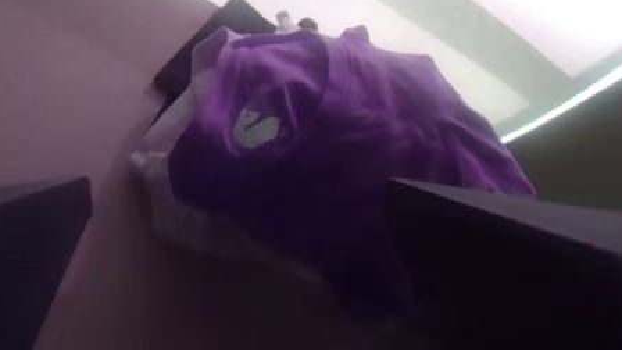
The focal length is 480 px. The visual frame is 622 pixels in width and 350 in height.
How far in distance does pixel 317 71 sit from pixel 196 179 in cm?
11.8

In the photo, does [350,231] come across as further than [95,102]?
No

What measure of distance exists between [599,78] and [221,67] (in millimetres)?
669

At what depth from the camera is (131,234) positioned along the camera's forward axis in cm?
43.2

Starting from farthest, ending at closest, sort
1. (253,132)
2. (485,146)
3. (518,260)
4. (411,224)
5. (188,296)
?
(188,296), (485,146), (253,132), (411,224), (518,260)

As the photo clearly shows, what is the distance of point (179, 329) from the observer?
430 mm

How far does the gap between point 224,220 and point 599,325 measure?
0.365 m

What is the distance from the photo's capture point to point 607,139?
81.4 centimetres

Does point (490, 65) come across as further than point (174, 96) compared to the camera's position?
Yes

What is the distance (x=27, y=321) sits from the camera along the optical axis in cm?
7.7

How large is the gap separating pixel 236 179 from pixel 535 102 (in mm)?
659

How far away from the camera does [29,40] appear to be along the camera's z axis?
0.422 m

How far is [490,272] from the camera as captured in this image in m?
0.074

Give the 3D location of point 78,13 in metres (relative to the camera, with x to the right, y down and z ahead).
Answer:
(-0.256, -0.172, 0.458)

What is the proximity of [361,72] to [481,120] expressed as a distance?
0.109 metres

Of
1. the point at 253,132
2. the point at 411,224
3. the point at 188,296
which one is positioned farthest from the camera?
the point at 188,296

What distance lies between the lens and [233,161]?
0.327 meters

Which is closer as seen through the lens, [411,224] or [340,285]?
[411,224]

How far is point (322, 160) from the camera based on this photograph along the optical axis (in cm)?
32.7

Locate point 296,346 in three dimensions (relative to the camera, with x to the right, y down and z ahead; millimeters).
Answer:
(-10, 184, 486)

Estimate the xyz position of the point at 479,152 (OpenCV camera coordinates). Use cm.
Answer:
(13.6, -1.3, 36.8)

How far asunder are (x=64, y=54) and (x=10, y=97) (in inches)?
3.03

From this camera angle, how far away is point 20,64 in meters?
0.411
